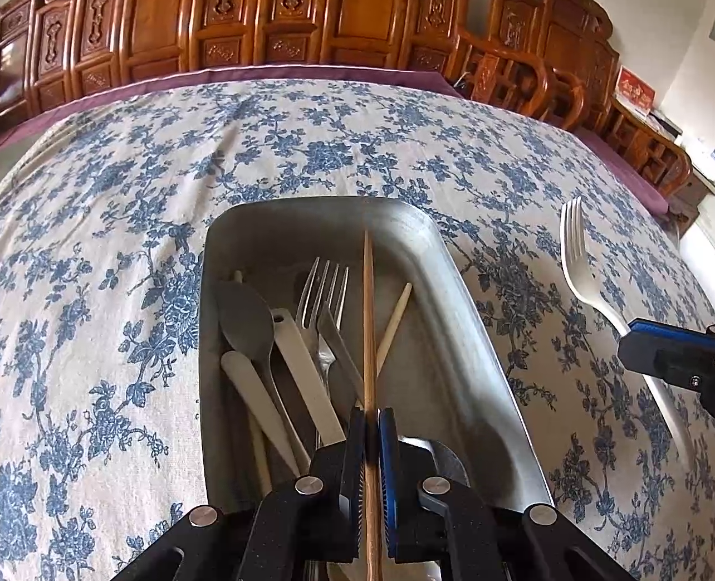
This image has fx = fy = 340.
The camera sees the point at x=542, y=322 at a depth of 9 inches.
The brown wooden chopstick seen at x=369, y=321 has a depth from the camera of 6 inches.
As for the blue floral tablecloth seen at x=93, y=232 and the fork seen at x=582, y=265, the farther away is the blue floral tablecloth.
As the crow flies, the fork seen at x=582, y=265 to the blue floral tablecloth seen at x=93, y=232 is 13 inches.
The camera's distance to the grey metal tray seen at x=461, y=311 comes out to 6 inches.
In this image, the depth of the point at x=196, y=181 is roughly 11 inches.
